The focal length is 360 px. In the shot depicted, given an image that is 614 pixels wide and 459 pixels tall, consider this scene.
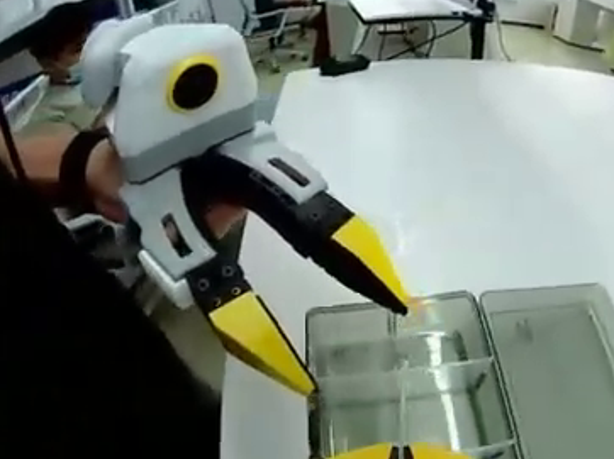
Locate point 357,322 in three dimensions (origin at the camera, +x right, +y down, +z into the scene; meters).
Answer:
(0.035, 0.065, 0.244)

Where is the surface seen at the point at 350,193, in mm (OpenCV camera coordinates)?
(47, -40, 396)

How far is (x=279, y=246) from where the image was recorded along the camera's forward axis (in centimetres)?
35.9

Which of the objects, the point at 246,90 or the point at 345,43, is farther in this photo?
the point at 345,43

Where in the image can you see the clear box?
(496, 390)

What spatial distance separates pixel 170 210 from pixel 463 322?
205 mm

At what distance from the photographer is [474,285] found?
0.910 feet

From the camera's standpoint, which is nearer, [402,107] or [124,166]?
[124,166]

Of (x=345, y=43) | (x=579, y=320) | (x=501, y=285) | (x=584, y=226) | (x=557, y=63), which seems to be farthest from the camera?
(x=557, y=63)

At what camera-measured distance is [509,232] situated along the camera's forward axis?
31.1 centimetres

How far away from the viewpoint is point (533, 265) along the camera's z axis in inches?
10.95

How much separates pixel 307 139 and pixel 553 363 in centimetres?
41.5

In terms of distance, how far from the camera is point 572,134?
428 mm

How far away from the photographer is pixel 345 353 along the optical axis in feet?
0.848

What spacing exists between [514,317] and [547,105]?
1.581ft

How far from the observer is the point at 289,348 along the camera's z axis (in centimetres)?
13.1

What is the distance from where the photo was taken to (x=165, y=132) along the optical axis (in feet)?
0.498

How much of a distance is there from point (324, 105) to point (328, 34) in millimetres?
2220
